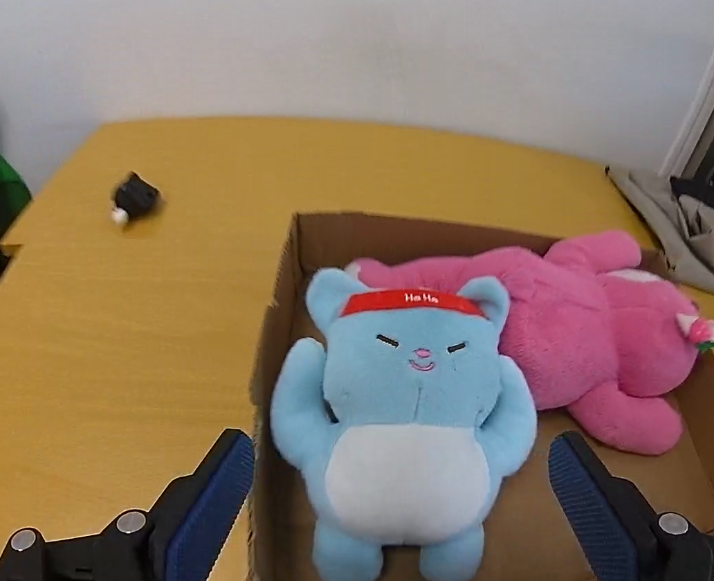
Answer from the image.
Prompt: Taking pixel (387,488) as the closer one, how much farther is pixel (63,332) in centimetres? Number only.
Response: 15.8

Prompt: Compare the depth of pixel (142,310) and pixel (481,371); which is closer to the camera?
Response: pixel (481,371)

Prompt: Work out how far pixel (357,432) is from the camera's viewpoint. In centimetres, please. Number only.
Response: 23.2

